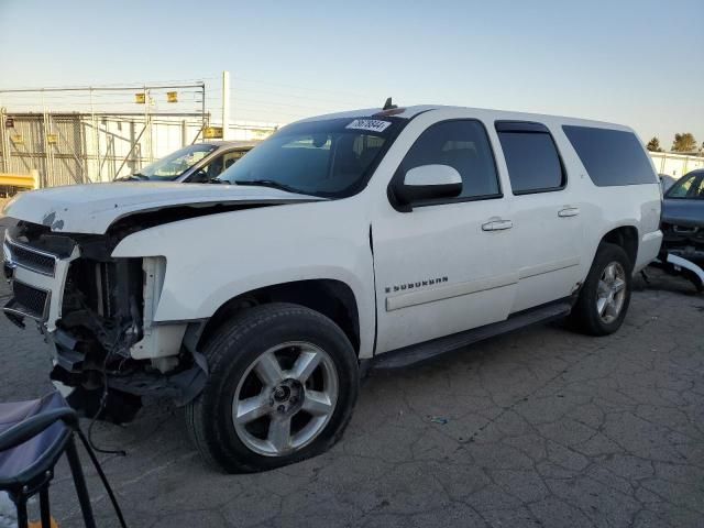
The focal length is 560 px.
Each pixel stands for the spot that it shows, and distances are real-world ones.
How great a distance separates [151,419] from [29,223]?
1.38 meters

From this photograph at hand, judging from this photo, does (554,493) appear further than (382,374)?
No

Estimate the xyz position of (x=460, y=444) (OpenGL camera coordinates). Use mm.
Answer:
(621, -1037, -3225)

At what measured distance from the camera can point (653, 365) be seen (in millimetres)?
4535

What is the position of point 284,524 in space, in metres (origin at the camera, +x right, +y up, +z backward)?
(-0.30, -1.16, -2.51)

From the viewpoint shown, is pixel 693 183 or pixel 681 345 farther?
pixel 693 183

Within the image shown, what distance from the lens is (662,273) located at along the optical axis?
8.62m

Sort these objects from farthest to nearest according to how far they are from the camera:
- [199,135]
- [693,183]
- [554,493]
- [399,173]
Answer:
[199,135], [693,183], [399,173], [554,493]

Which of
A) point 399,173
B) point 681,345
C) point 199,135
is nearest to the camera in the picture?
point 399,173

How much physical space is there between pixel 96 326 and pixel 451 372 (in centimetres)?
262

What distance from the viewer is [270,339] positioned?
8.99ft

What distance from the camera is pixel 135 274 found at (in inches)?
103

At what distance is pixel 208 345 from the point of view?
2703mm

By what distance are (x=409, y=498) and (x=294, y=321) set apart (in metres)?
1.02

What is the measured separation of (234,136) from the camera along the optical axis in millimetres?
16297

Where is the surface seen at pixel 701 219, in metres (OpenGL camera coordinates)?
(4.50, 0.57, -7.25)

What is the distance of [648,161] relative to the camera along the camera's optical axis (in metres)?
5.68

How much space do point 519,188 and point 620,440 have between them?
71.5 inches

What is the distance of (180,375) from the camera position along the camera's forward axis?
2.68 meters

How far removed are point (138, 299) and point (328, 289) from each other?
102cm

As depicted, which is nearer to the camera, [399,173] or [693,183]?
[399,173]

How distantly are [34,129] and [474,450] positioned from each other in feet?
64.1

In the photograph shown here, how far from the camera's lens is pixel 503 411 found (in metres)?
3.65
